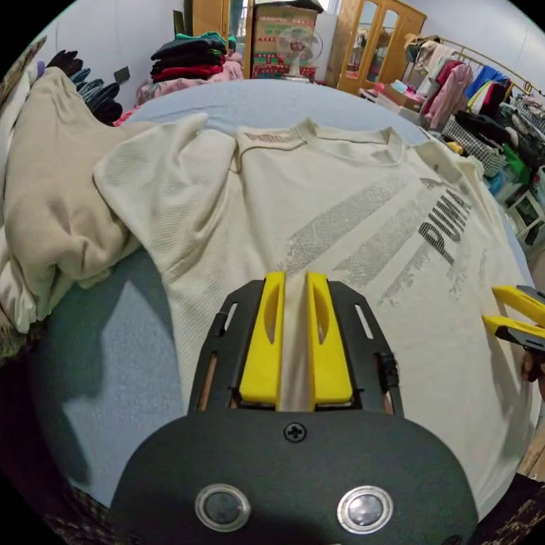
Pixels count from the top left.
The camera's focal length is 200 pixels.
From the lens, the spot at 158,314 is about 181 mm away.
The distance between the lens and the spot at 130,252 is 198 mm.
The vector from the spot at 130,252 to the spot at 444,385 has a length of 390 mm.
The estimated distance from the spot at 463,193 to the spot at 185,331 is 576 mm.
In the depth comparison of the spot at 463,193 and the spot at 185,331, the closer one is the spot at 185,331.
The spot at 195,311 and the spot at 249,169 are 201 mm apart.
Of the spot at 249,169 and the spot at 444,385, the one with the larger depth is the spot at 249,169.
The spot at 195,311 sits 159 mm from the camera.
